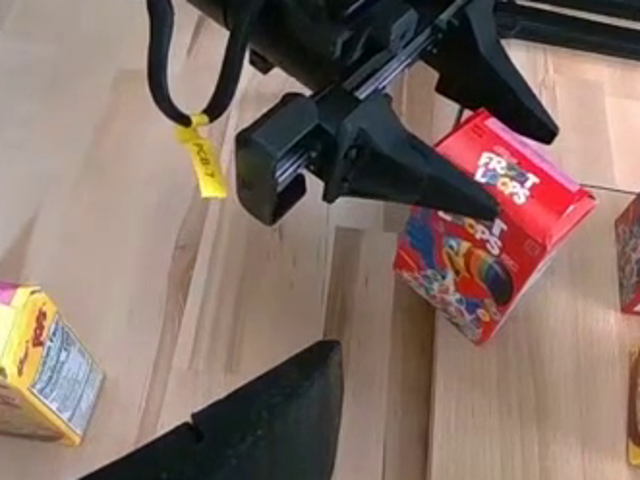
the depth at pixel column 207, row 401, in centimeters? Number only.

39.4

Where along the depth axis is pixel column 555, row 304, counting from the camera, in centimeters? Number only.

38.0

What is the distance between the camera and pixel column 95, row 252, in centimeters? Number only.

44.1

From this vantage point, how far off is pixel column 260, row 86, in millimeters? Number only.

517

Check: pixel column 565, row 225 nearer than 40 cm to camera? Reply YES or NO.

YES.

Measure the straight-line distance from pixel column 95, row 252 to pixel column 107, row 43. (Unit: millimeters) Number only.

183

